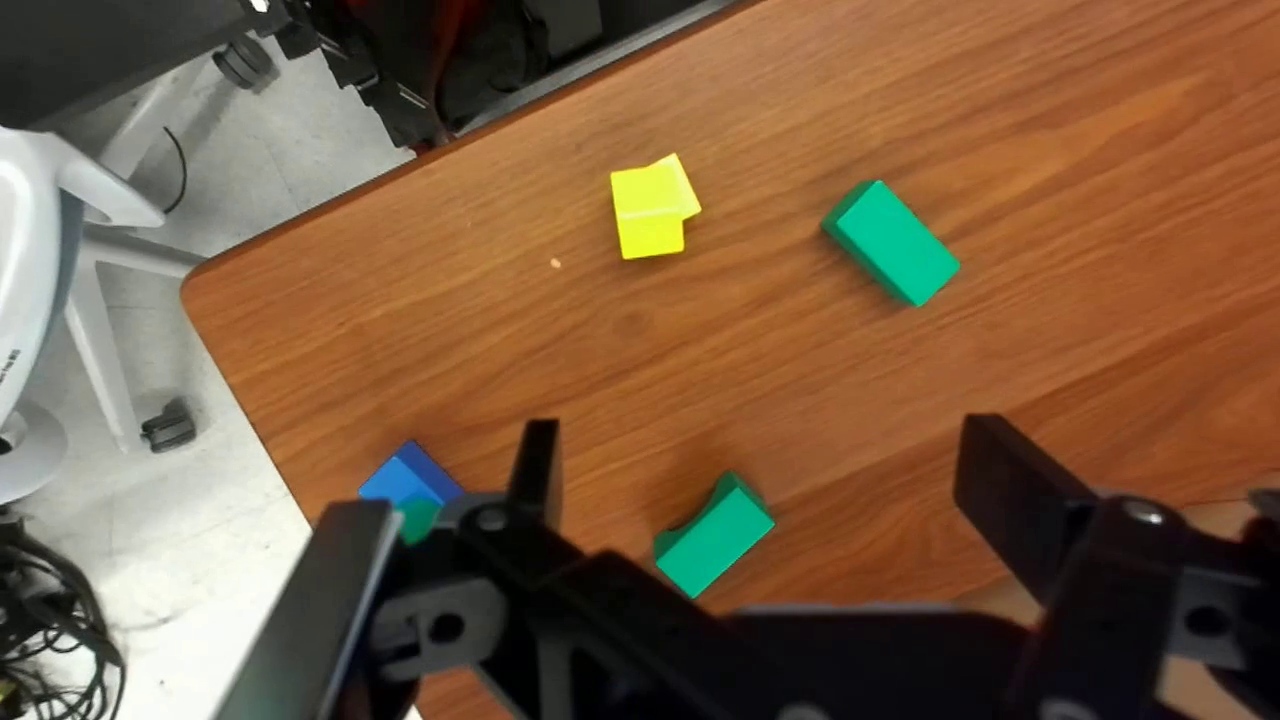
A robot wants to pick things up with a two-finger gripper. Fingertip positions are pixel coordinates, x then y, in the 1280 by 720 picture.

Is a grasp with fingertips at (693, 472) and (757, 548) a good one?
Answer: Yes

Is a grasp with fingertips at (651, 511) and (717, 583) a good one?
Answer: Yes

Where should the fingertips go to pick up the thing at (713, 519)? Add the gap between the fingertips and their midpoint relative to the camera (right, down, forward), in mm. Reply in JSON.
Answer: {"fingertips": [[674, 466], [752, 574]], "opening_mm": 76, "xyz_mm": [41, 86, 398]}

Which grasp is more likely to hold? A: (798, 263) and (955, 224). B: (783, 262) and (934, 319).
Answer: A

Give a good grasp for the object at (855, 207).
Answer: [[844, 281], [916, 209]]

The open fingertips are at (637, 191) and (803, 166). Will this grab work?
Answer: No

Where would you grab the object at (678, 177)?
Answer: [[612, 150], [694, 262]]

